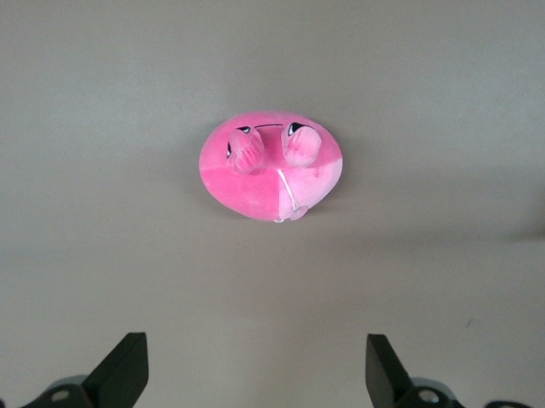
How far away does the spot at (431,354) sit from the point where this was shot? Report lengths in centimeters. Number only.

62.1

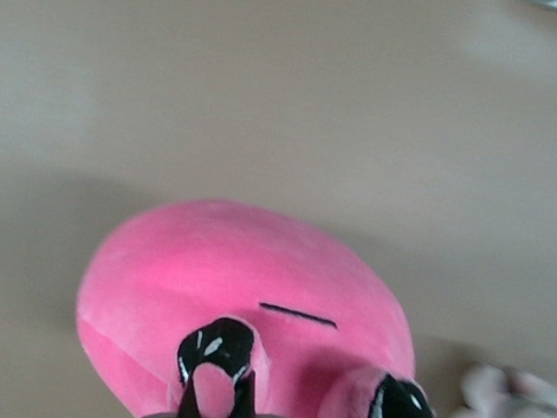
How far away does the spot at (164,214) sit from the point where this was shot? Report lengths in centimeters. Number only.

22.4

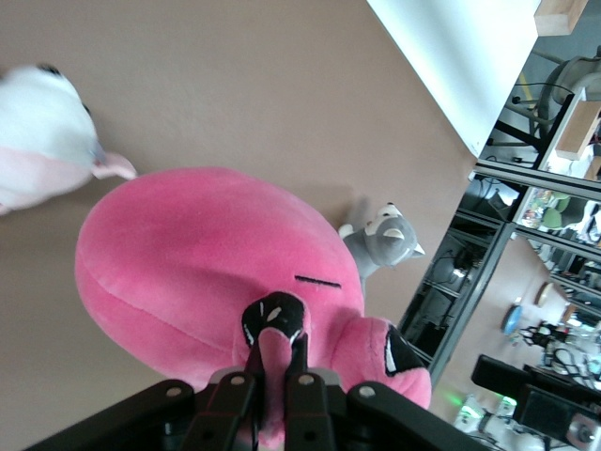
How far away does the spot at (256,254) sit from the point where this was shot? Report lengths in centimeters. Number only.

19.3

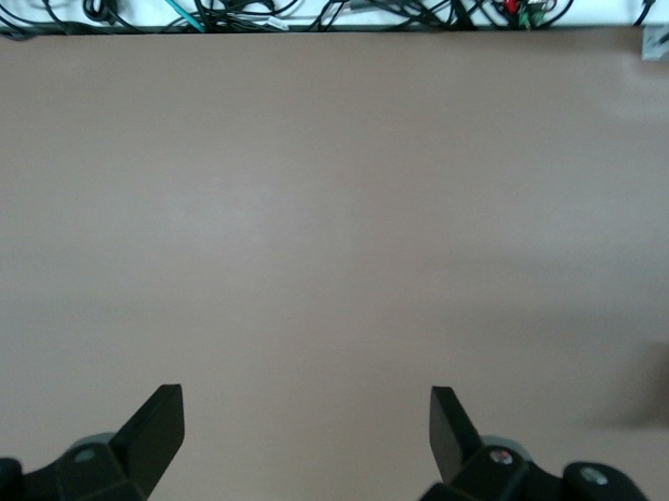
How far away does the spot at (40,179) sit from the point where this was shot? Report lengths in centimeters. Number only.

62.9

